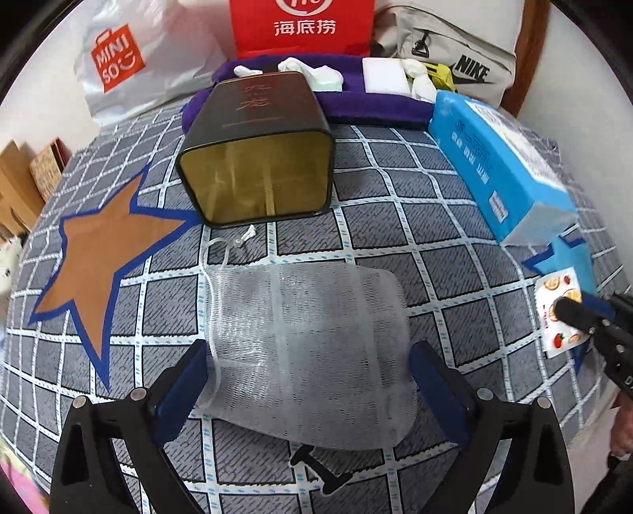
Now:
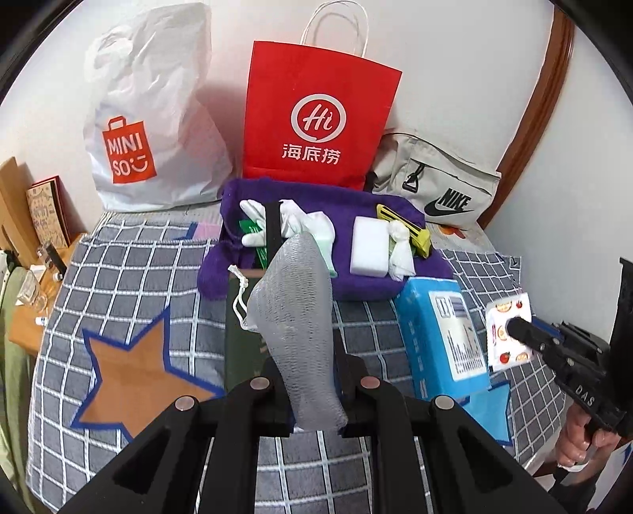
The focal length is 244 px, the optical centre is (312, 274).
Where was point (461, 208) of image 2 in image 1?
[481, 79]
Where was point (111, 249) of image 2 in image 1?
[102, 148]
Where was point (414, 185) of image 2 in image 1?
[424, 50]
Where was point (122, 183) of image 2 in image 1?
[112, 88]
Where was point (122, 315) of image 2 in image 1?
[102, 188]
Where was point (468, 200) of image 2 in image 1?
[487, 70]
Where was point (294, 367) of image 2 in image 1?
moved
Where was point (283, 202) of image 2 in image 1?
[281, 62]
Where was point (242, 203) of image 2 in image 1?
[237, 68]
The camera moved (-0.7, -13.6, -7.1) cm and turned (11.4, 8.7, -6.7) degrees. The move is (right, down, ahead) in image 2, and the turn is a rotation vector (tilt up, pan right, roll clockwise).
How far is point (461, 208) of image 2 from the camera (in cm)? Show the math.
Same point in image 1: (481, 79)
Lens distortion: too large to triangulate
Estimated depth ≈ 45.9 cm
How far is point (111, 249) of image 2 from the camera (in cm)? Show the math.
Same point in image 1: (102, 148)
Lens distortion: too large to triangulate
Estimated depth ≈ 27.1 cm
